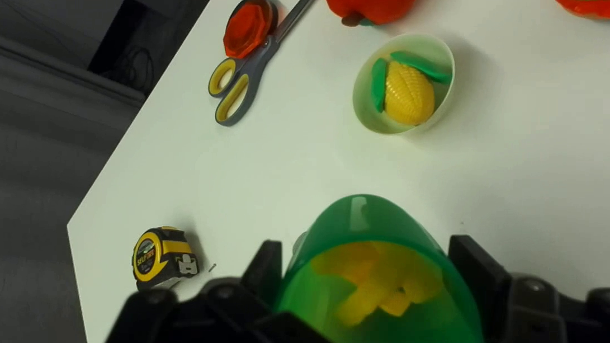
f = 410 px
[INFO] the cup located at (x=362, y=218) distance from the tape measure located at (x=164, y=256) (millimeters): 344
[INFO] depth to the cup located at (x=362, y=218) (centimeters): 16
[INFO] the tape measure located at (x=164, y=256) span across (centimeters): 7
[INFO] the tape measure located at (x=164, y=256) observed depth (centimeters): 45
